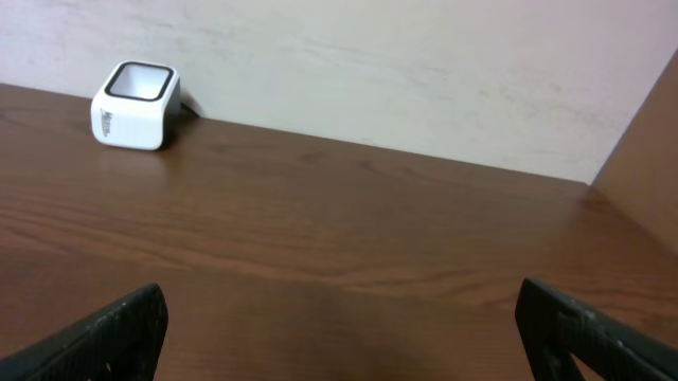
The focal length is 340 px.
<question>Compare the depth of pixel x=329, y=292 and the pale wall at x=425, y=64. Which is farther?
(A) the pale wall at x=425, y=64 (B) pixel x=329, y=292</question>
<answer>(A)</answer>
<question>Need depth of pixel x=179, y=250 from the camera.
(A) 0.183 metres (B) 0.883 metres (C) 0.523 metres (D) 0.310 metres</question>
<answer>(D)</answer>
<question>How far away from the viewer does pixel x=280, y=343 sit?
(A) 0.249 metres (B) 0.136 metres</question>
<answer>(A)</answer>
